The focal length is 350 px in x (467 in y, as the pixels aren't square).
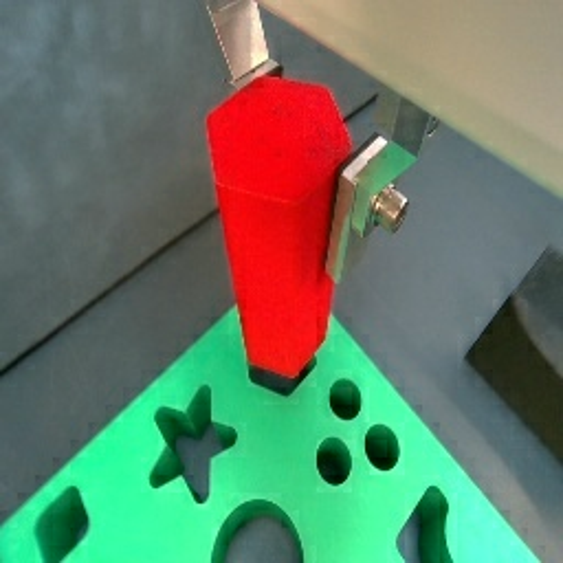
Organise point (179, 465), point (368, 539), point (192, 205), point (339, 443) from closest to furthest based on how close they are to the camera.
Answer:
point (368, 539)
point (339, 443)
point (179, 465)
point (192, 205)

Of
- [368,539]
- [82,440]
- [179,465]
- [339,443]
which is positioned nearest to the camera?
[368,539]

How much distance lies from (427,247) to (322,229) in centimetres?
26.7

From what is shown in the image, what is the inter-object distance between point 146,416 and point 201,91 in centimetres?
24.5

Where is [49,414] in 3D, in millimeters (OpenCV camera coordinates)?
(-185, 80, 280)

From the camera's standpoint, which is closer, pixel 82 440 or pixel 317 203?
pixel 317 203

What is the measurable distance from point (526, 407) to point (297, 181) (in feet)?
0.85

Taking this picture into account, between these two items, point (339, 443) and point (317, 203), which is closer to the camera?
point (317, 203)

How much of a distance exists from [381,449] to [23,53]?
0.36 m

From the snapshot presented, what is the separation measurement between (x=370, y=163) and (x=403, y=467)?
16.0cm

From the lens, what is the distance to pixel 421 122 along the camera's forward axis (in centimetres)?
9.6

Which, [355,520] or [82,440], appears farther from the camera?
[82,440]

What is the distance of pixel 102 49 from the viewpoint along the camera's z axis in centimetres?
30.5

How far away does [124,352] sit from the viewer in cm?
30.2

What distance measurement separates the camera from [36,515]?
0.665ft

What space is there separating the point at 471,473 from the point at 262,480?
161 millimetres

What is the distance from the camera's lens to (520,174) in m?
0.39

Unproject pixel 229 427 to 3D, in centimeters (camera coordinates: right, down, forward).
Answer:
(-2.9, 7.0, 22.5)

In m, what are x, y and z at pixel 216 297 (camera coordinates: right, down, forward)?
(-0.055, 0.010, 0.325)

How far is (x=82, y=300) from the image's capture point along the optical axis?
0.31 m

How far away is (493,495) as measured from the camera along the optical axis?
24.6cm

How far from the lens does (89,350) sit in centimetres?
30.4

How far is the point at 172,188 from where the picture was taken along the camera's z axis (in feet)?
1.13
